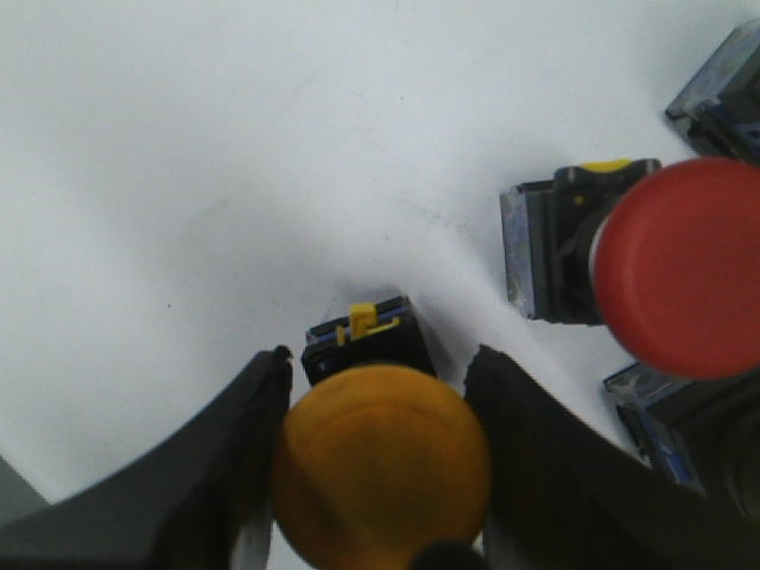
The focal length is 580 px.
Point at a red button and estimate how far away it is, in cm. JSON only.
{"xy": [677, 266], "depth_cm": 9.9}
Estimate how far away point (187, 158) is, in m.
0.166
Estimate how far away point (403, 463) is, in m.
0.092
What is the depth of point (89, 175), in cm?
16.5
